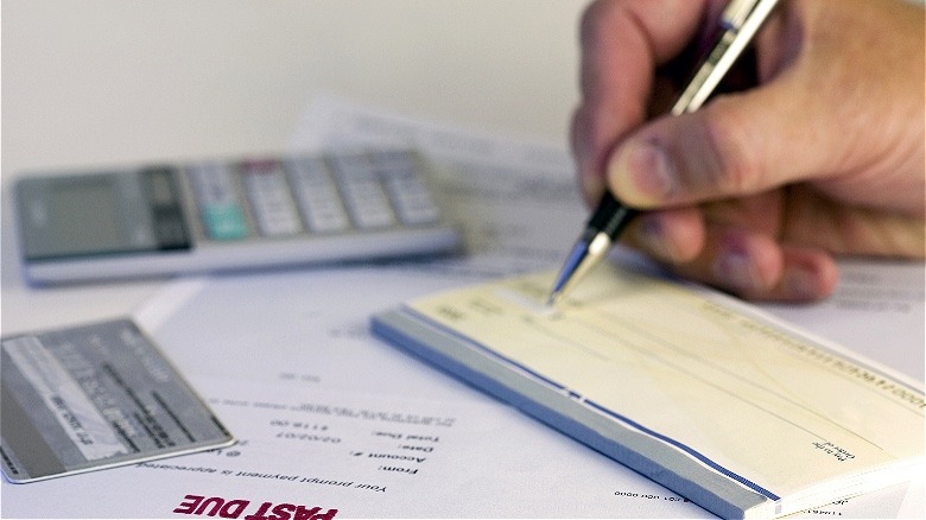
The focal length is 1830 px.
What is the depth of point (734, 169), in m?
0.466
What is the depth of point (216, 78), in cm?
62.6
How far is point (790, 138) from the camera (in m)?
0.470
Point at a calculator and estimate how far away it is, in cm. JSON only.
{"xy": [228, 214], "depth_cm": 51.9}
